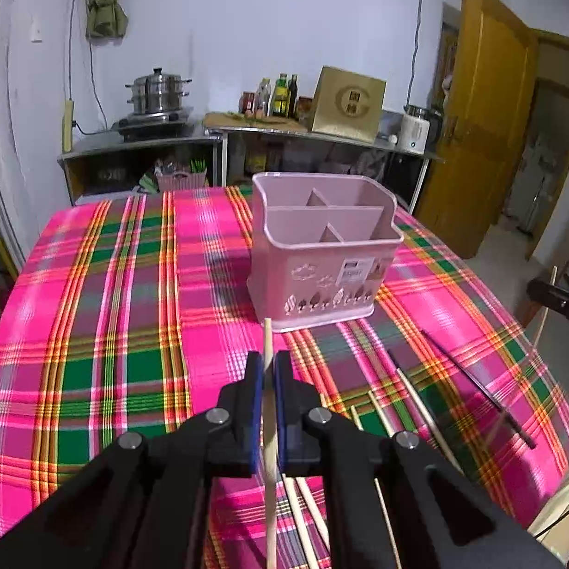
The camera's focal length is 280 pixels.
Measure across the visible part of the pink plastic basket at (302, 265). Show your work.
Actual size ≈ 17.3 cm
Edges: (322, 324), (329, 174)
Apparent size = √((329 − 322)² + (324 − 174)²) = 150 px
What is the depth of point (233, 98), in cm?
129.4
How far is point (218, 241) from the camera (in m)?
0.43
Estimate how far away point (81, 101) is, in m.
0.94
